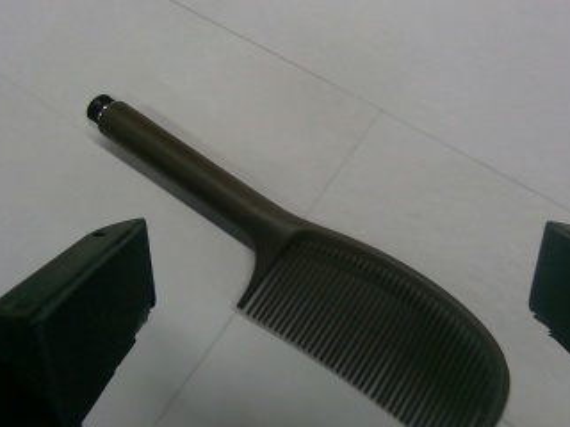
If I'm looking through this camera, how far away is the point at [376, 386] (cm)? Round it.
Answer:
15 cm
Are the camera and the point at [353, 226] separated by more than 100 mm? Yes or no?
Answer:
yes
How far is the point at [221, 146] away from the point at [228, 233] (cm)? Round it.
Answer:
5 cm
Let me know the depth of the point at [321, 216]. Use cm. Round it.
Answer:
18 cm
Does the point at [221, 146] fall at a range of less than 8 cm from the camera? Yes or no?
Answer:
no
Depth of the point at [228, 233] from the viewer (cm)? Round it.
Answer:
18 cm
